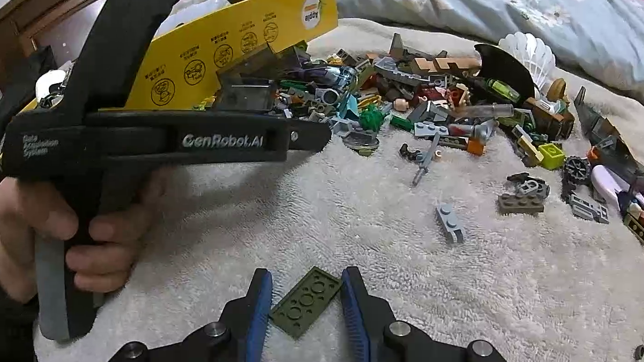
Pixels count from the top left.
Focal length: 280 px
The real-world width of the dark green plate is close to 0.6 inches.
Along the camera's viewing axis, the white blanket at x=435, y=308 is 3.8 inches out.
